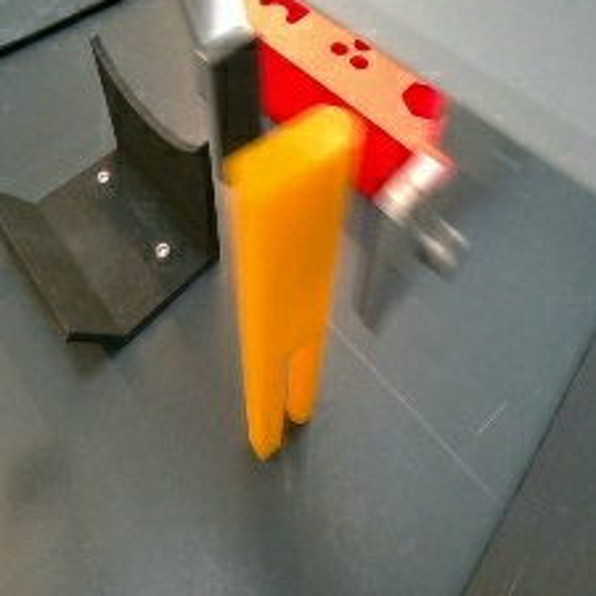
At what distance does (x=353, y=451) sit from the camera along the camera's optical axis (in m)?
0.235

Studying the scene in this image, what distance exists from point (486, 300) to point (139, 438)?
9.28 inches

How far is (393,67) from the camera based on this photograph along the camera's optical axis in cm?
32.2

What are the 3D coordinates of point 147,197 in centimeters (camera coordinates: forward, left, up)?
(30.3, 11.2, 5.6)

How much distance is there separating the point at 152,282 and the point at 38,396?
0.084 meters

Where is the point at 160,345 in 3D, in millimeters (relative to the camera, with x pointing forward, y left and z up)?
(258, 87, -23)

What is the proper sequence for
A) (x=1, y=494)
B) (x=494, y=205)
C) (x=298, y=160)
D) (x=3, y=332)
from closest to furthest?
(x=298, y=160), (x=1, y=494), (x=3, y=332), (x=494, y=205)

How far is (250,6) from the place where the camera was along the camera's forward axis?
351 mm

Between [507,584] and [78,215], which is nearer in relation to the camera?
[507,584]

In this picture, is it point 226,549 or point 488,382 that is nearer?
point 226,549

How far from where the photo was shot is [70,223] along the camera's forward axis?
0.944ft

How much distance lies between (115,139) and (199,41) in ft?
0.740

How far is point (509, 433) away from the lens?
0.809 ft

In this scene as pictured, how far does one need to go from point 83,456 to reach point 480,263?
0.278m

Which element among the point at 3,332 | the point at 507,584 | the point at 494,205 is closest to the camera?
the point at 507,584

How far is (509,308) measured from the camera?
0.288 m

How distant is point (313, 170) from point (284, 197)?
1.0cm

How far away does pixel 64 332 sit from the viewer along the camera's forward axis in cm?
21.5

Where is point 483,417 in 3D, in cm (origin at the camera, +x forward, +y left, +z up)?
(25.0, -11.1, -5.4)

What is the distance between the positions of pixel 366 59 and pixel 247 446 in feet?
0.780

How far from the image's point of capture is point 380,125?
0.945 feet

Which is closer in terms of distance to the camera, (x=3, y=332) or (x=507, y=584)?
(x=507, y=584)

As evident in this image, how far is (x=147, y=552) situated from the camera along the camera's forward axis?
0.670 ft
